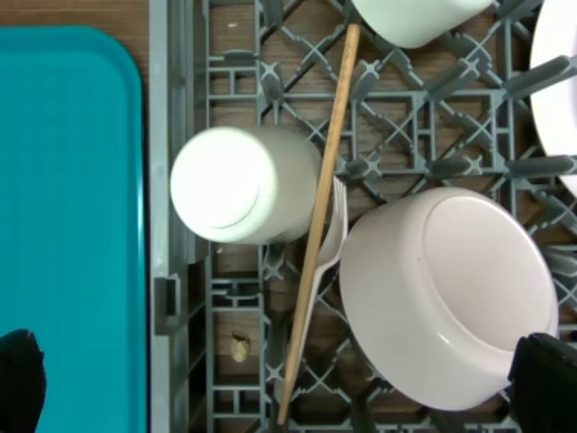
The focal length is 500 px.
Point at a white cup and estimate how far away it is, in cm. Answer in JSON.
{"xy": [244, 186], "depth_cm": 23.8}
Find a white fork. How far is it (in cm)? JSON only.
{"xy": [327, 249], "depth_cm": 29.2}
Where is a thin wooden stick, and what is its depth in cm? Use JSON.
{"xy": [319, 211], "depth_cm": 28.8}
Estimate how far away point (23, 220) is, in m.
0.354
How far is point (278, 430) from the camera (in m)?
0.318
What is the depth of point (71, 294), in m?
0.351
